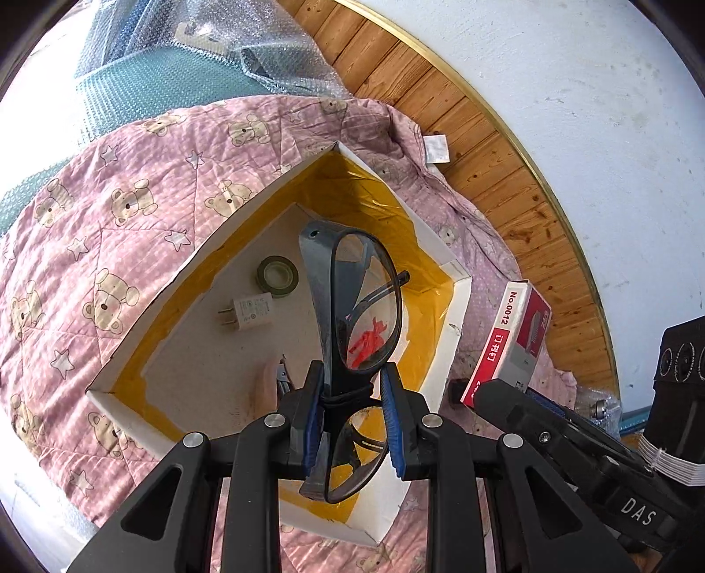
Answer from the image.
Let me know the depth of the point at column 146, row 437. It's about 0.109 m away.
How far apart are the point at column 272, row 127 and the point at column 251, row 402 in real space, point to point? Roughly 0.361 m in a straight line.
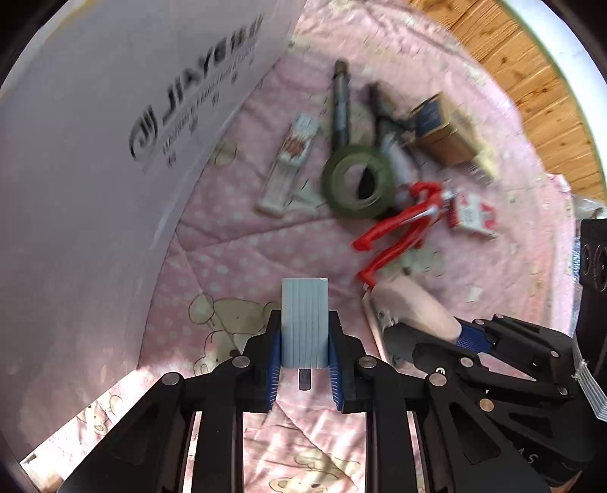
Let me know the depth of the point at column 297, row 140. It's about 0.163 m away.
How far apart are the point at column 324, row 229 and the point at column 300, row 452 in real space, point to point? Roughly 0.165 m in a straight line.
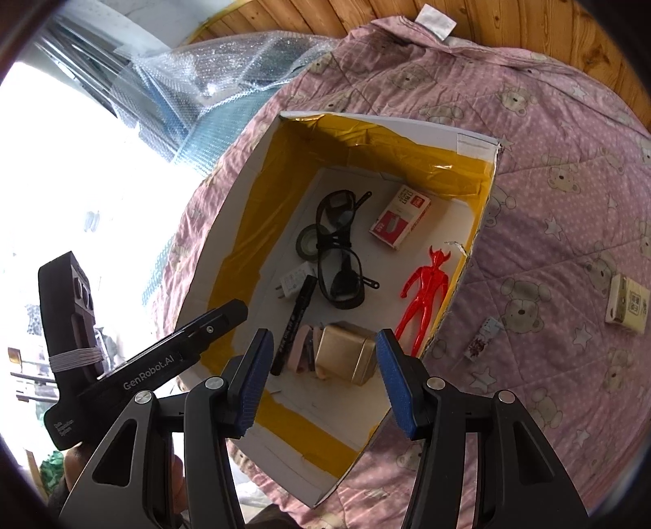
Let me know the depth of the point at column 497, row 184. It's about 0.226 m away.
How far apart are the point at column 449, row 403 and the point at column 232, row 303 in real space, point to point? Roughly 0.157 m in a straight line.
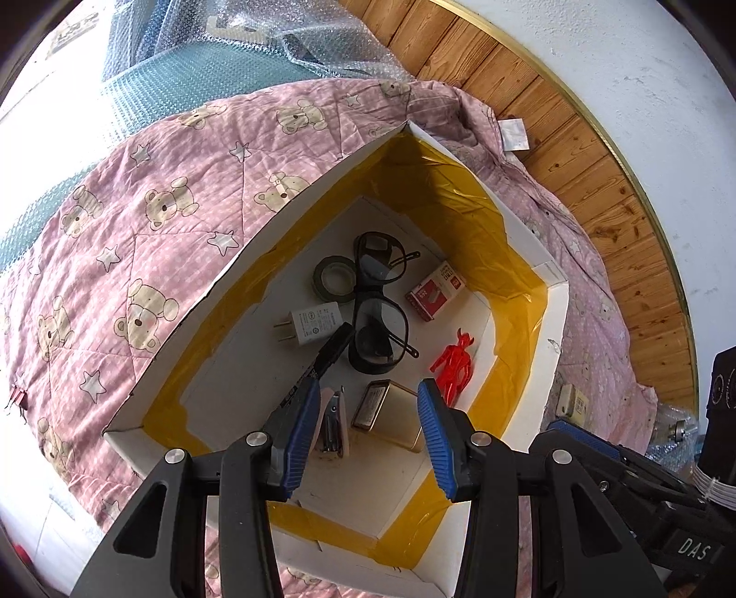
Let me know the depth of the point at column 322, row 402. It's about 0.215 m away.
How far apart are the point at column 321, row 226 and the point at column 244, row 379 in real space, point to point? Roughly 0.152 m in a straight line.
